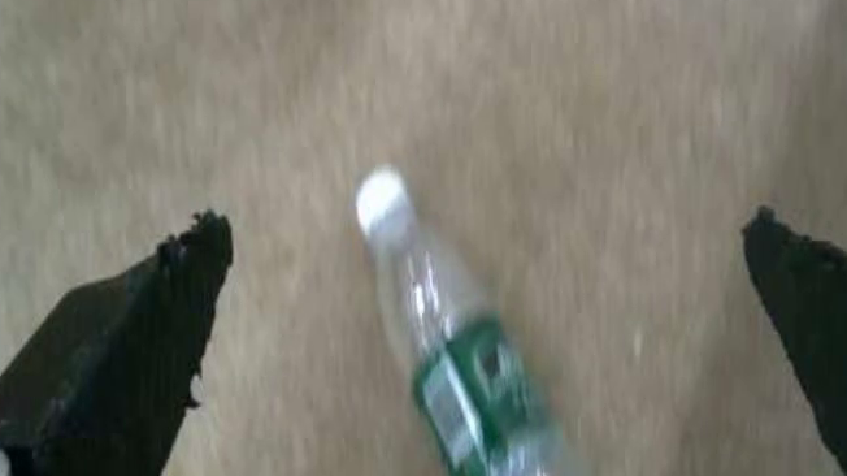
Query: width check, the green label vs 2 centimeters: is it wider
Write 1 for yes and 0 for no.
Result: 1
